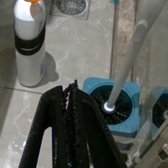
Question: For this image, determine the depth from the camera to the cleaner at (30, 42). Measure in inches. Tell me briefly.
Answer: The camera is 25.7 inches from the cleaner at (30, 42).

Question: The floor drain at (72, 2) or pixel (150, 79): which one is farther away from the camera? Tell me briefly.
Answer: The floor drain at (72, 2) is farther.

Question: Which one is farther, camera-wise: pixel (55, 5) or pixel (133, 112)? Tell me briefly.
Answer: It's pixel (55, 5).

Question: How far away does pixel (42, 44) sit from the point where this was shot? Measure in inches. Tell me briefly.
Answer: The depth is 27.2 inches.

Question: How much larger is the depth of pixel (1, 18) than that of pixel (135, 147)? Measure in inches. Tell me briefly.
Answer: About 11.6 inches further away.

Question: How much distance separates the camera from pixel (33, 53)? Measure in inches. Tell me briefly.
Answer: It's roughly 26.8 inches from the lens.

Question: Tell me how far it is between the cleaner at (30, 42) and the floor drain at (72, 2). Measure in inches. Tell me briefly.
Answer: Roughly 12.6 inches in a straight line.

